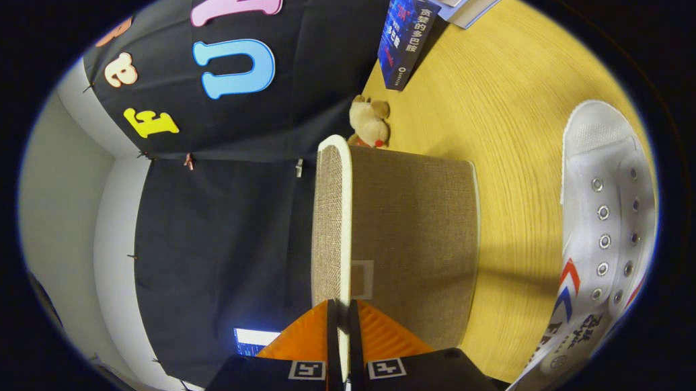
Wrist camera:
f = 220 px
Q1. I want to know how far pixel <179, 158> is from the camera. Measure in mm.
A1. ~1179 millimetres

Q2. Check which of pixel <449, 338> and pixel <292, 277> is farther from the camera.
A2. pixel <292, 277>

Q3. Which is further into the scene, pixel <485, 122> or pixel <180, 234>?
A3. pixel <180, 234>

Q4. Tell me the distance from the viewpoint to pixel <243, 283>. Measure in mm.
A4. ~939 millimetres

